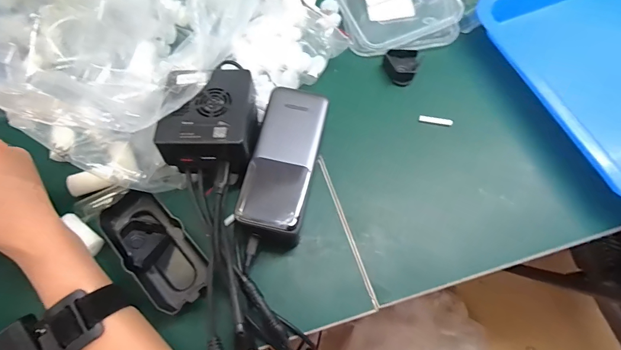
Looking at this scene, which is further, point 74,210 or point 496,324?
point 496,324

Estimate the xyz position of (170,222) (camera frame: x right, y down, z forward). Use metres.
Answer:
(-0.123, 0.041, 0.313)

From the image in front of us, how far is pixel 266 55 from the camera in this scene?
1.254 ft

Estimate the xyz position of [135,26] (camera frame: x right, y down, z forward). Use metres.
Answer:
(-0.195, -0.165, 0.391)

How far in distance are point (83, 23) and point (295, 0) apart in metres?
0.221

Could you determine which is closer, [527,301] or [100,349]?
[100,349]

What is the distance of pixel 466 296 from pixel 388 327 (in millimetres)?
404

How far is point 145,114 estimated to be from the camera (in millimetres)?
280

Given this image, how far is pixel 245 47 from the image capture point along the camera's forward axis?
1.268 feet

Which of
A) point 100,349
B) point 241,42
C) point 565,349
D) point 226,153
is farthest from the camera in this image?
point 565,349

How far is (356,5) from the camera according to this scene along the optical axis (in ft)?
1.379

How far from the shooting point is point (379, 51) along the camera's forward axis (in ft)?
1.321

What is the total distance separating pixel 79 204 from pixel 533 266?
0.754 metres

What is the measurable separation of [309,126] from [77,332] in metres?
0.228

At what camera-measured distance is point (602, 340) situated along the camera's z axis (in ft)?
2.958

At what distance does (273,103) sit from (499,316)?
99.7 cm

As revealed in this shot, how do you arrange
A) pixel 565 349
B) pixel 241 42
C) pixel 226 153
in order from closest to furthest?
pixel 226 153 → pixel 241 42 → pixel 565 349

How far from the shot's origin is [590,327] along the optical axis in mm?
920

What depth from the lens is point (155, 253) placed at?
0.985 feet

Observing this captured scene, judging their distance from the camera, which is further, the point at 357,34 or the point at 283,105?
the point at 357,34

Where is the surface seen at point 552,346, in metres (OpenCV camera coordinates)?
(0.587, 0.420, 0.967)

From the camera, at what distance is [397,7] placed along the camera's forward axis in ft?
1.366

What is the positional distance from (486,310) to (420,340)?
350 mm
